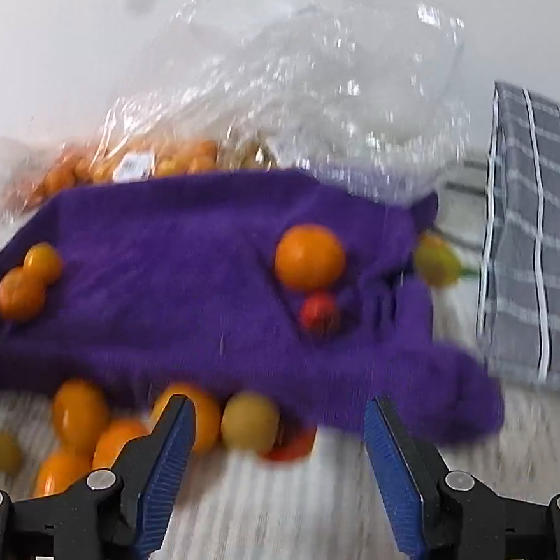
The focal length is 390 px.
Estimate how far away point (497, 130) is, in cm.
30.6
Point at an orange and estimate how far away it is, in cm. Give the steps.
Position in the image: (309, 254)
Edges: (275, 258), (345, 258)
Span in pixels = 345 - 275 = 70 px
Physical span ≈ 4.3 cm
Depth = focal length * physical span / span in pixels = 390 * 4.3 / 70 = 24.0 cm
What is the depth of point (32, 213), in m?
0.41
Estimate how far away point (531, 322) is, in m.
0.19
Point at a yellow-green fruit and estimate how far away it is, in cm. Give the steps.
Position in the image: (248, 418)
Edges: (222, 416), (278, 427)
Span in pixels = sqrt((278 - 222)^2 + (427 - 416)^2) = 57 px
Physical span ≈ 2.6 cm
Depth = focal length * physical span / span in pixels = 390 * 2.6 / 57 = 17.8 cm
